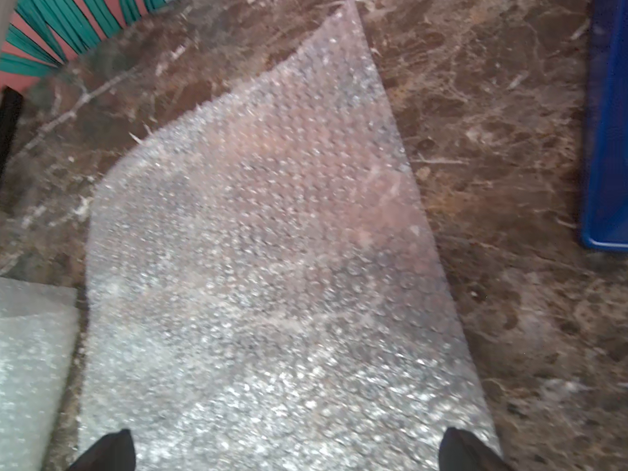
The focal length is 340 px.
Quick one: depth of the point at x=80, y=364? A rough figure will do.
282 mm.
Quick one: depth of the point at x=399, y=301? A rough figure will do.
205 mm.
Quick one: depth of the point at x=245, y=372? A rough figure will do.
223 mm.
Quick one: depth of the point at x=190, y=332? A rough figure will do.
249 mm.
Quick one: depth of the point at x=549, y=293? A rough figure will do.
182 mm.
